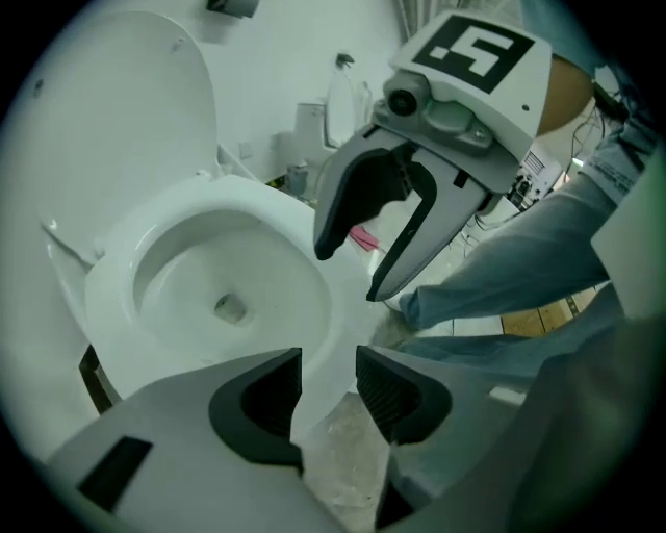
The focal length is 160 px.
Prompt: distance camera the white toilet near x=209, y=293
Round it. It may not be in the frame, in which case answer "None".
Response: about 34 cm

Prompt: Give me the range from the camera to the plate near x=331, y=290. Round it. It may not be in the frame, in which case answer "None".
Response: None

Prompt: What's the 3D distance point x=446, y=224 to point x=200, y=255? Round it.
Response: about 43 cm

